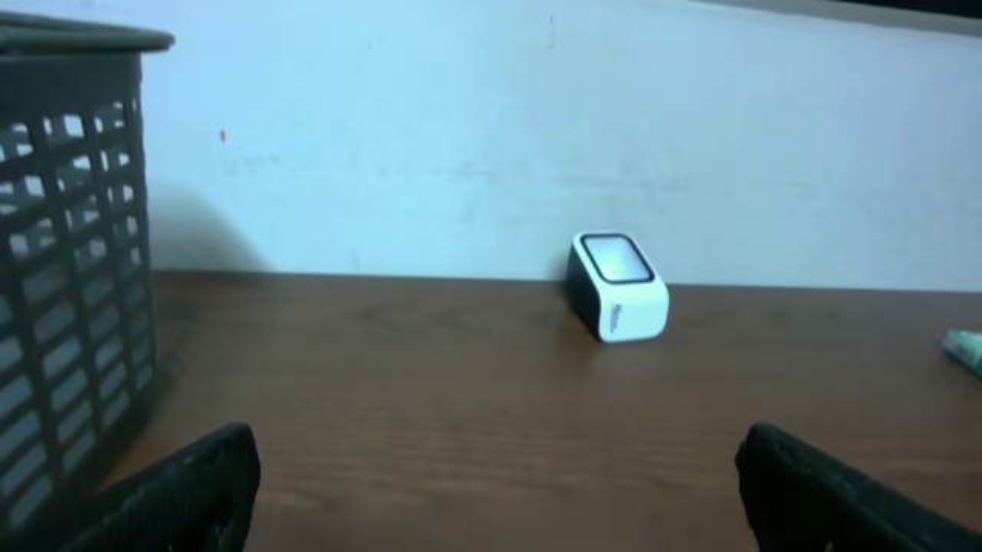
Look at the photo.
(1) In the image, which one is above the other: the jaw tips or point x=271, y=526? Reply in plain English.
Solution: In the image, the jaw tips are above point x=271, y=526.
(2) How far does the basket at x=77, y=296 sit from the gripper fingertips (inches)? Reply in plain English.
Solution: The basket at x=77, y=296 lies roughly 11.3 in from the fingertips.
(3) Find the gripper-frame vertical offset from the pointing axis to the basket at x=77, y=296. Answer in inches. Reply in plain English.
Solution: The up/down offset of the basket at x=77, y=296 from the tool axis, in gripper coordinates, is 2.2 in down.
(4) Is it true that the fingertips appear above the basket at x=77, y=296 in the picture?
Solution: No.
